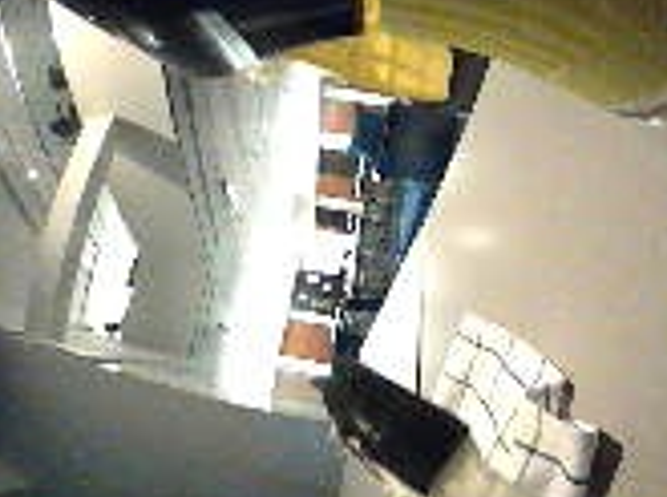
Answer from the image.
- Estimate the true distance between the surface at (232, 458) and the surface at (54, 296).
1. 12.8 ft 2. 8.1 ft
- 2. 8.1 ft
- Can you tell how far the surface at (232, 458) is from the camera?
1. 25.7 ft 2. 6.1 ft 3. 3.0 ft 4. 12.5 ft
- 2. 6.1 ft
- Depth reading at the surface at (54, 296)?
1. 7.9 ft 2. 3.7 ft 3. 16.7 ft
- 1. 7.9 ft
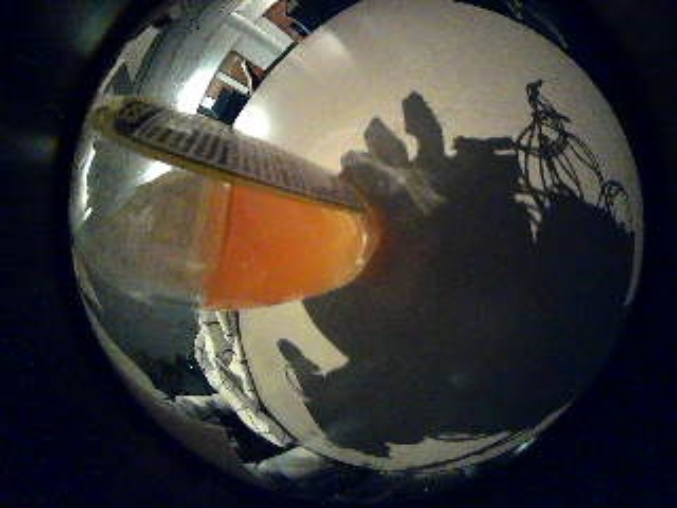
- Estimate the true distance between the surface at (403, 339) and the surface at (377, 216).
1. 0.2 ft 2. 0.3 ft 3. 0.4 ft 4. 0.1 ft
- 1. 0.2 ft
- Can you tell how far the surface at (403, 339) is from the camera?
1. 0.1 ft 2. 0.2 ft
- 2. 0.2 ft
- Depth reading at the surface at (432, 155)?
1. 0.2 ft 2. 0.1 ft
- 1. 0.2 ft
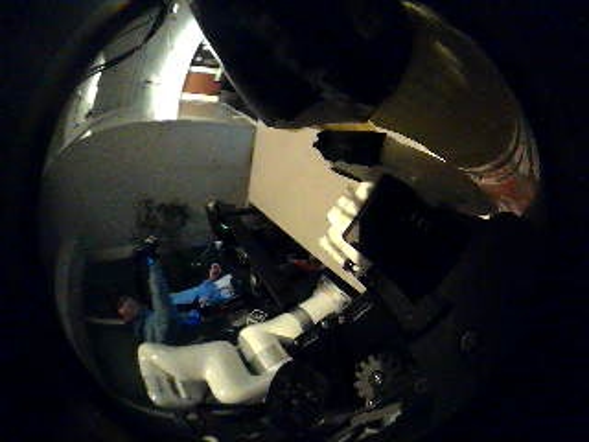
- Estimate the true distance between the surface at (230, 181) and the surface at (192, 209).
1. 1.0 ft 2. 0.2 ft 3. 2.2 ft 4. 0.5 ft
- 3. 2.2 ft
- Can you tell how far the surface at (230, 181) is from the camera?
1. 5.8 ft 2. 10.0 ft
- 1. 5.8 ft
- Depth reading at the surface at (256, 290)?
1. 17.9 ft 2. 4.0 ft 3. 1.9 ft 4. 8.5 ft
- 3. 1.9 ft
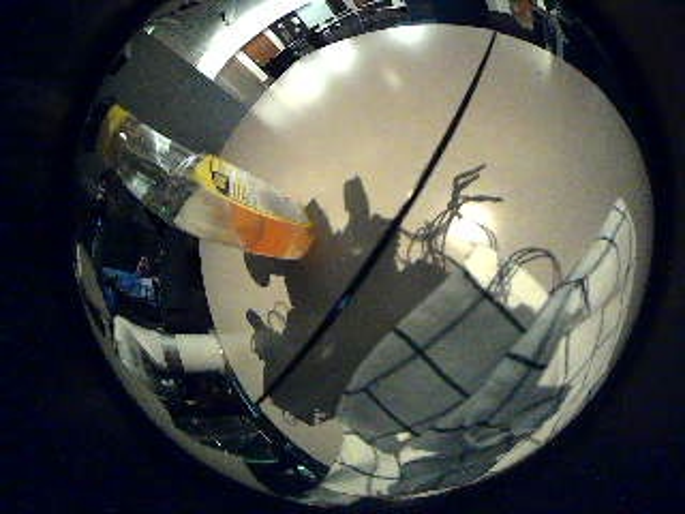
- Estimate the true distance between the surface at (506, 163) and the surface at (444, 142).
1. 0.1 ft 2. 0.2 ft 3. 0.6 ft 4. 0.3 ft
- 2. 0.2 ft
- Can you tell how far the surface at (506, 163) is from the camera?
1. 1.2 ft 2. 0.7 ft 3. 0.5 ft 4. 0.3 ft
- 4. 0.3 ft
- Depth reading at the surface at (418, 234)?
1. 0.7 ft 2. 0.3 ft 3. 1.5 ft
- 2. 0.3 ft
